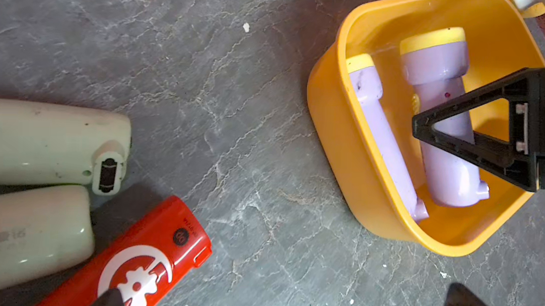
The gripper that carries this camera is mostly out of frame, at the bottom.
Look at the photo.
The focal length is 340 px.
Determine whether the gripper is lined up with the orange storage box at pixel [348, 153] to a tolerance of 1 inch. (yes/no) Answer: No
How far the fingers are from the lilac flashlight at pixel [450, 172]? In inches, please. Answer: roughly 7.4 inches
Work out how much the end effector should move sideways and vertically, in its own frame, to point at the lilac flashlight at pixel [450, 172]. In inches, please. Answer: The alignment correction needed for the lilac flashlight at pixel [450, 172] in the end effector's frame is 4.7 inches right and 2.2 inches down.
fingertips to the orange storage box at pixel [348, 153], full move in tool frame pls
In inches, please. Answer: Move 1.7 inches right, 1.3 inches down and 4.8 inches forward.
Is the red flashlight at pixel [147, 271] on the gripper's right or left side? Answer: I'm going with left.
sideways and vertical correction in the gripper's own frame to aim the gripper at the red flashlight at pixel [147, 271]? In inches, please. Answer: Aligning the claw with the red flashlight at pixel [147, 271] in gripper coordinates takes 2.5 inches left and 1.7 inches down.
